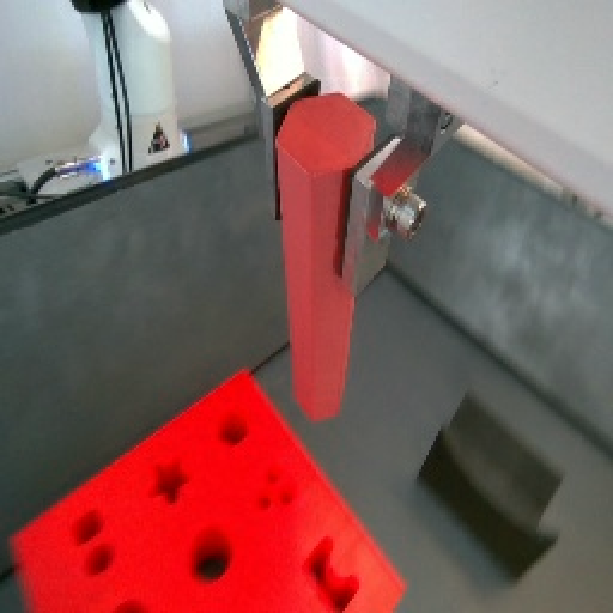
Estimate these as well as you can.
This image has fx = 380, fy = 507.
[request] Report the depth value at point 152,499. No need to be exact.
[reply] 33 centimeters
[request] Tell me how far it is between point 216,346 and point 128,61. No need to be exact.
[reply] 32 centimeters
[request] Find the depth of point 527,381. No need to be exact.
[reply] 54 centimeters
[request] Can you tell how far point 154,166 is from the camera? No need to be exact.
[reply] 46 centimeters
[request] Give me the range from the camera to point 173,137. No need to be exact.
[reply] 60 centimeters
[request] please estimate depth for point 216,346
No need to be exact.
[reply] 46 centimeters
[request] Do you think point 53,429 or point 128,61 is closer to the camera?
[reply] Point 53,429
